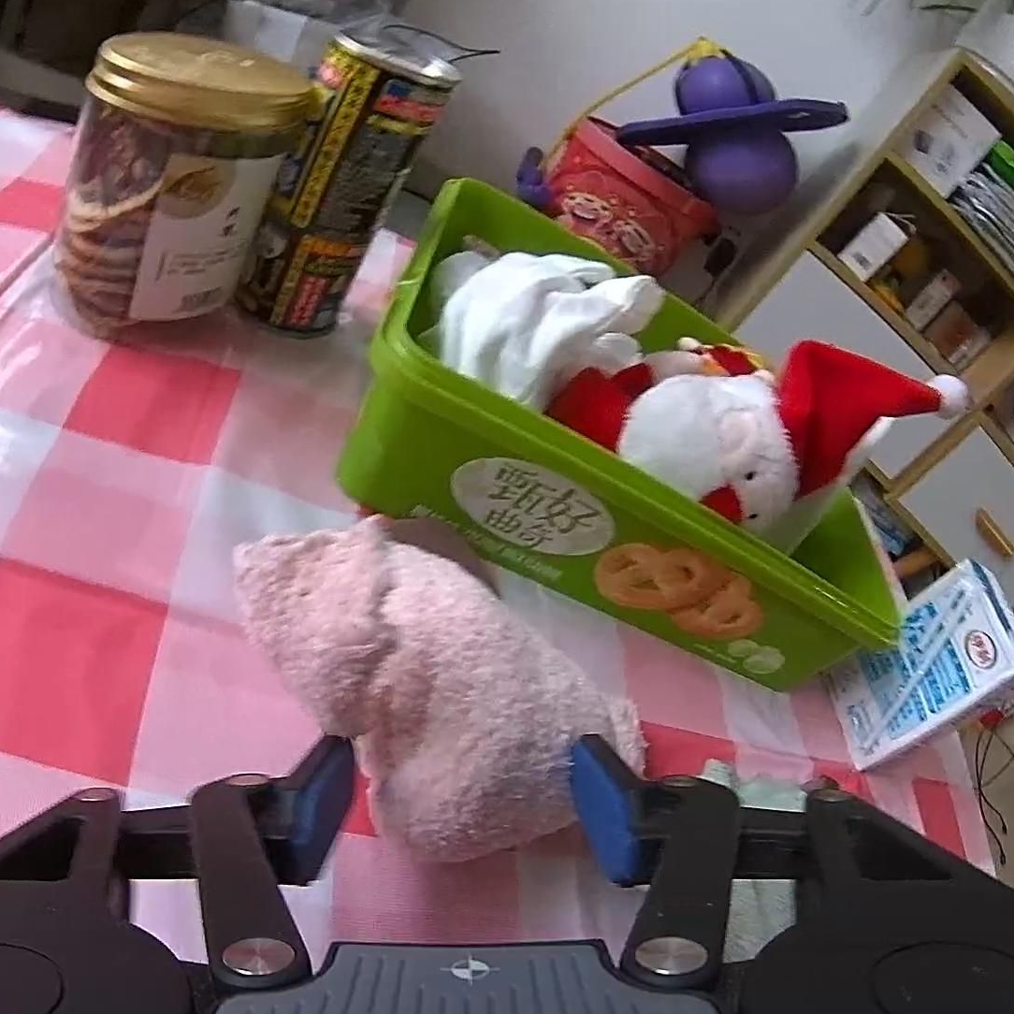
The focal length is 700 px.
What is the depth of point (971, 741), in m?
1.100
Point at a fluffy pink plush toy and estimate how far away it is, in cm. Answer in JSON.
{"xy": [400, 651], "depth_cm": 14.3}
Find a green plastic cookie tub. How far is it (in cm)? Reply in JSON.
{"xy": [436, 444], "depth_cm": 21.7}
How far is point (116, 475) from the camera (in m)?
0.201
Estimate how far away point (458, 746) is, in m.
0.147
